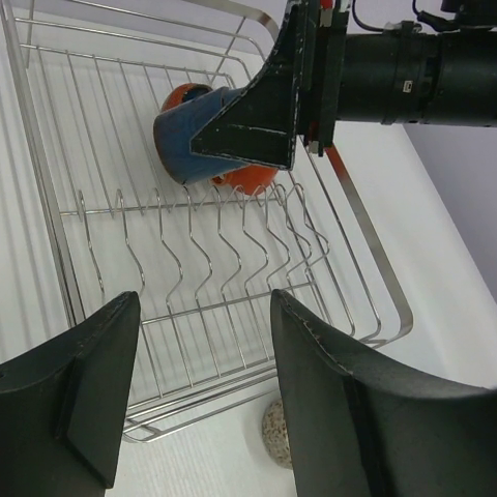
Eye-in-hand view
<question>Assuming the gripper stays put, which way should the dark blue cup at column 178, row 124 be moved to align with it? Pick left or right.
a. right
b. left</question>
<answer>a</answer>
<question>Is the speckled cup at column 274, row 430 left or right of the fingertips from this viewpoint?
a. left
b. right</question>
<answer>b</answer>
<question>Can you tell me whether moving the gripper 5 cm forward would leave its fingertips short of the speckled cup at column 274, row 430?
a. No
b. Yes</question>
<answer>a</answer>
